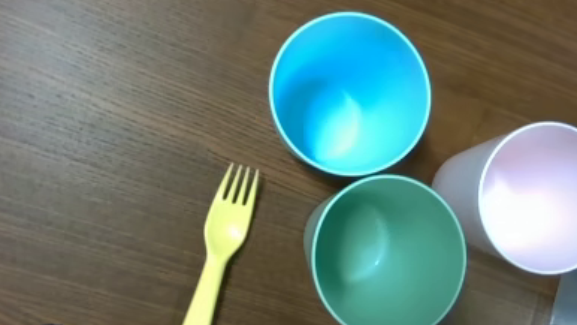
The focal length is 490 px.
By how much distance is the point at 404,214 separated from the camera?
0.896 feet

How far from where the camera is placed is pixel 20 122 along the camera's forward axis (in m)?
0.29

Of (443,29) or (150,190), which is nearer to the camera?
(150,190)

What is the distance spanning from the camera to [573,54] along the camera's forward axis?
0.34m

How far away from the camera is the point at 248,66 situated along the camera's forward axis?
0.31m

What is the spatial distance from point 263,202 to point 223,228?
1.16 inches

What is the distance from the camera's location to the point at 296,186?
1.004 ft

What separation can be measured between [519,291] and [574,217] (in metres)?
0.09

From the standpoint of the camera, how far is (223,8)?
308 mm

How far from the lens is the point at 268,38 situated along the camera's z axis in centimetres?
31.1

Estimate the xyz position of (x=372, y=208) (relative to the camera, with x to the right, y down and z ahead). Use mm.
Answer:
(53, 29, 301)

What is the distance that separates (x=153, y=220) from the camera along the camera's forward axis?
294 millimetres

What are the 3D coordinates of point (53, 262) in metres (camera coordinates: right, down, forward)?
(-0.138, 0.059, 0.286)

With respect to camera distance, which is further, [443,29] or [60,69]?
[443,29]

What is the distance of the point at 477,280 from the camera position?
31.6cm

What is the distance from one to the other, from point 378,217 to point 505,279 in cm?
10.1

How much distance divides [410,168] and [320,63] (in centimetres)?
9.3

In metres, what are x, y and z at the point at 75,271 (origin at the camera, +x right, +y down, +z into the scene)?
(-0.125, 0.064, 0.287)

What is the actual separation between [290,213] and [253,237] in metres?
0.03

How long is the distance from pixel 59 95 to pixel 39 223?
0.08 metres
